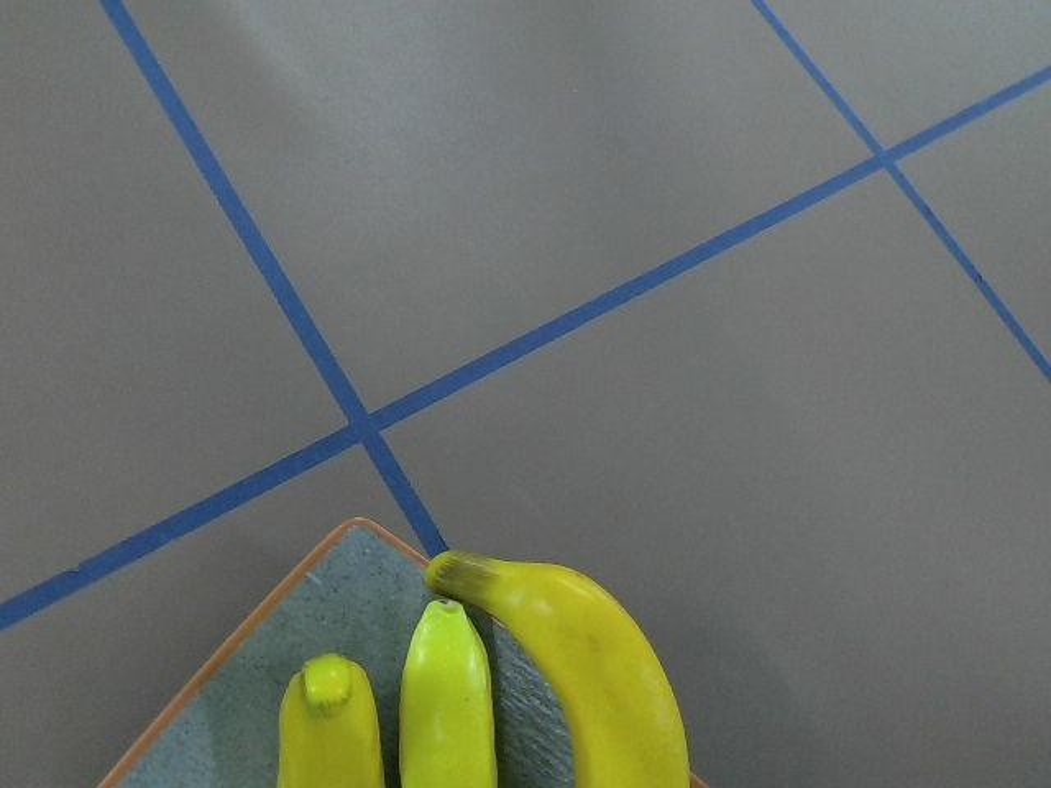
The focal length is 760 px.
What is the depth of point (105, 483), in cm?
33.0
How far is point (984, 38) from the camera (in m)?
0.600
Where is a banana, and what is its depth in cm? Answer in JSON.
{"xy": [447, 747], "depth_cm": 26.4}
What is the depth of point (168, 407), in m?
0.347
